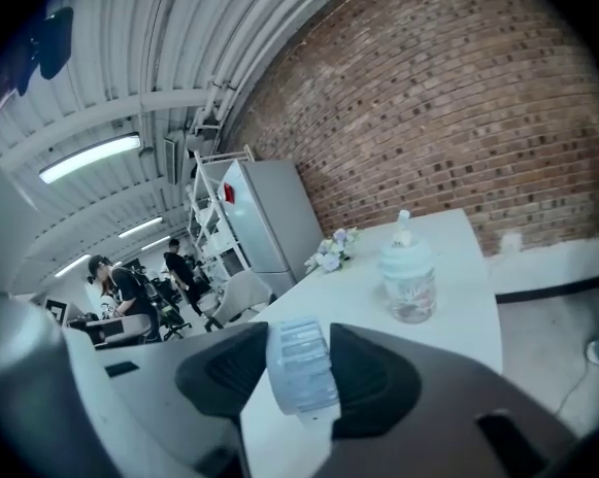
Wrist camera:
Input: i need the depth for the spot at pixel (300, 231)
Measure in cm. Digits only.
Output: 122.0
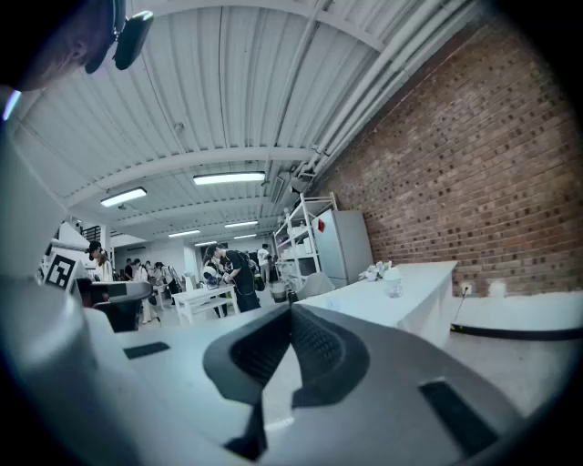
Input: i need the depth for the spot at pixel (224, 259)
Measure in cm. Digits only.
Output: 202.9
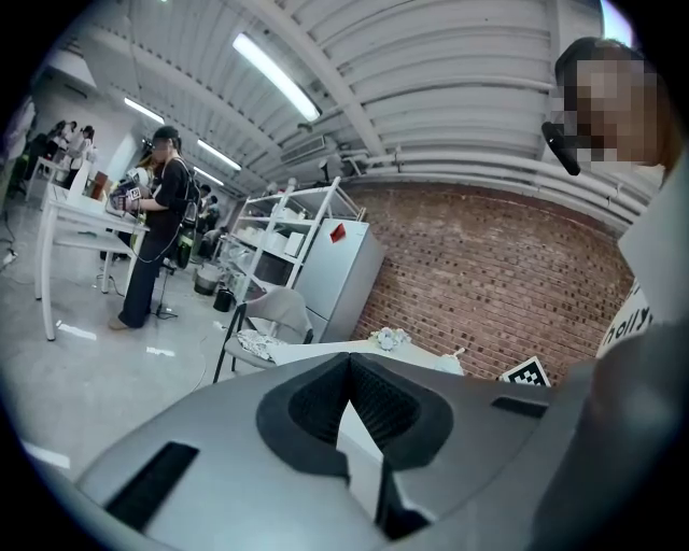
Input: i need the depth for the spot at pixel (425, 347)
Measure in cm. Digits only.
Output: 131.9
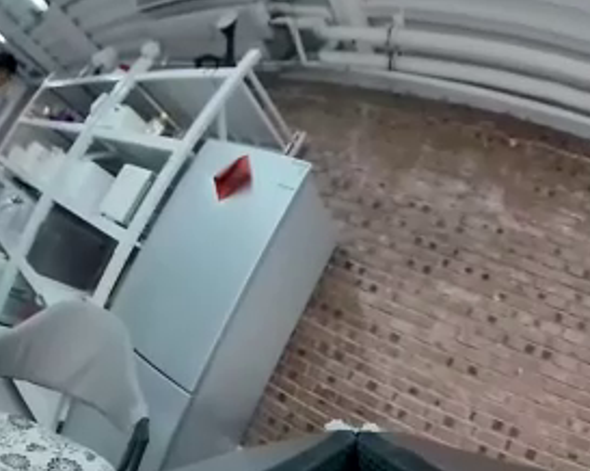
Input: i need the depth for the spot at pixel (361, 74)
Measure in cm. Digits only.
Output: 202.1
